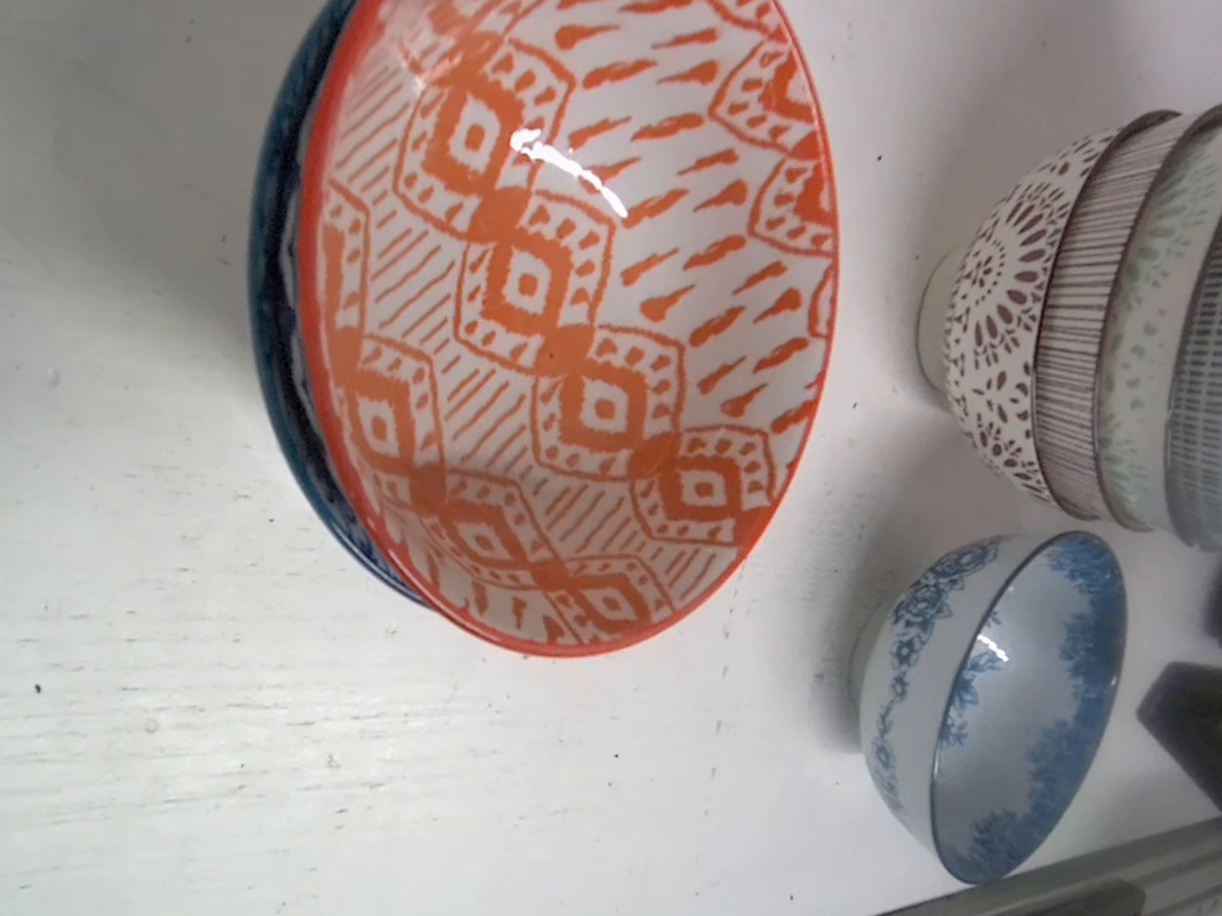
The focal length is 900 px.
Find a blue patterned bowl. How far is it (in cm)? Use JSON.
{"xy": [1041, 662], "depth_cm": 34.6}
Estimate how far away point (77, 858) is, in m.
0.195
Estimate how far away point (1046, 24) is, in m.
0.310
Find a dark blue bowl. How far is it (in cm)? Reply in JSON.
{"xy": [286, 129], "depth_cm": 12.5}
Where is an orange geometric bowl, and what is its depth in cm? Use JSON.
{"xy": [570, 246], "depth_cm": 19.9}
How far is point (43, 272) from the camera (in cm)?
16.6
